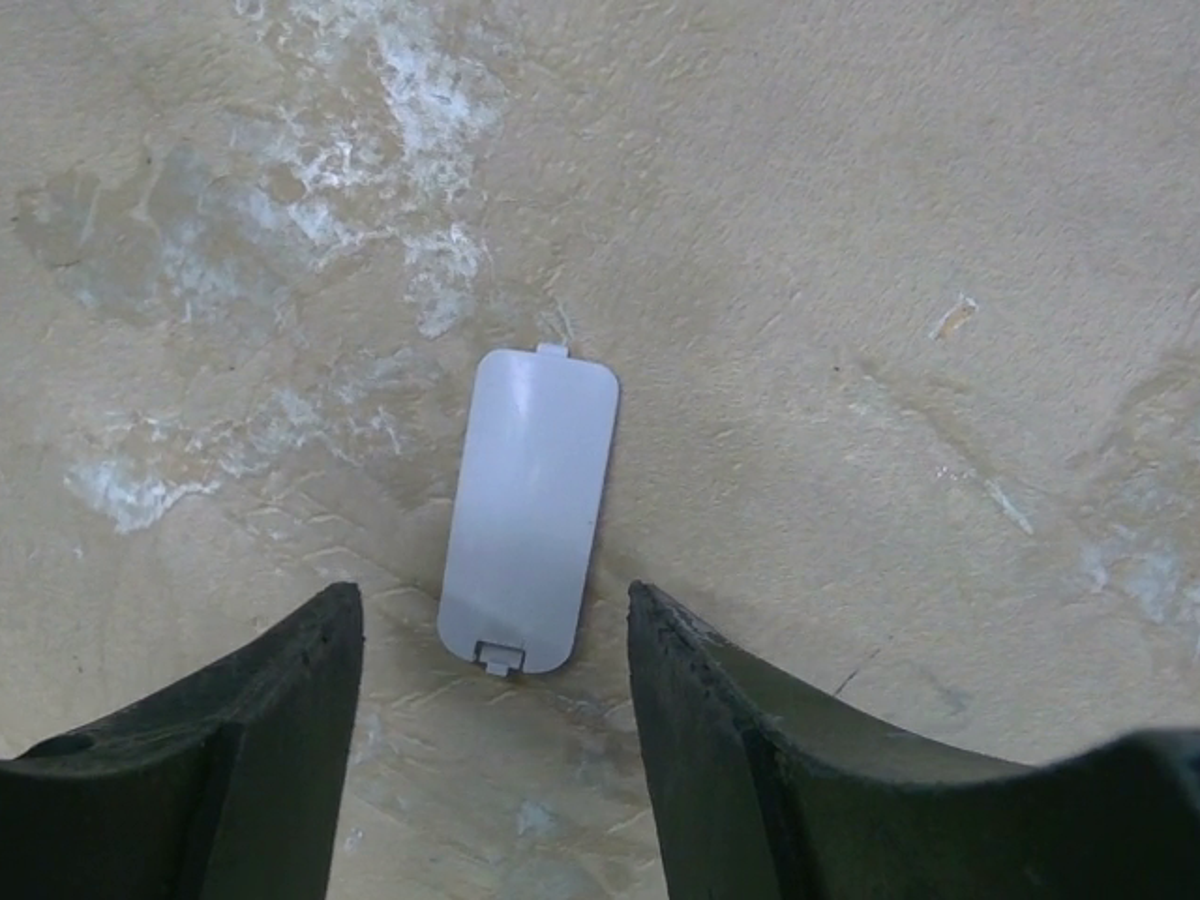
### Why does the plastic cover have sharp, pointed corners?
It doesn't; its corners are rounded.

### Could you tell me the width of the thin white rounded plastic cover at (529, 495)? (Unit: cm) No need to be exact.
3

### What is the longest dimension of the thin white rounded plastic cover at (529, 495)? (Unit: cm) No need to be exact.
6

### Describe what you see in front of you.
A pale, flat plastic cover with rounded corners and small tabs lies on a worn tan surface with whitish patches, with dark gripper fingers at the bottom of the view.

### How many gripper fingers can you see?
I can see two gripper fingers.

